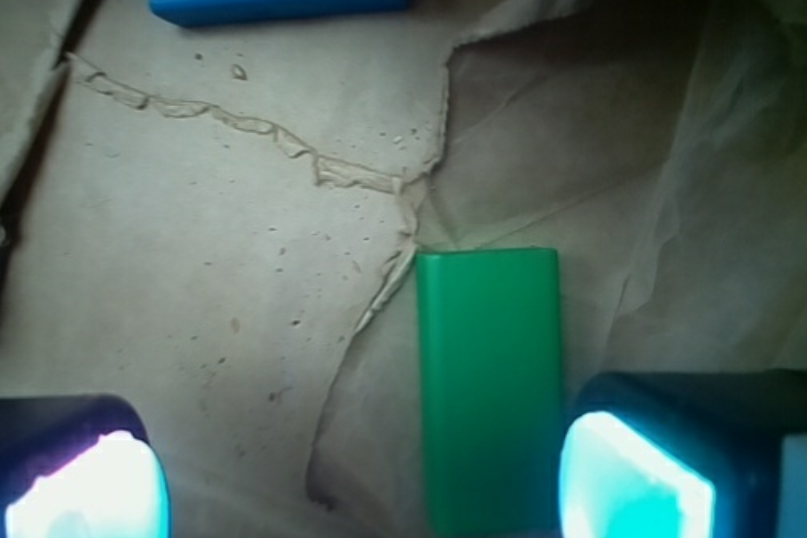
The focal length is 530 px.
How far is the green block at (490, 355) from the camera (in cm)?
11.9
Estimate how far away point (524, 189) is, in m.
0.125
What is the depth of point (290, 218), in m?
0.139
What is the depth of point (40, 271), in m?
0.147
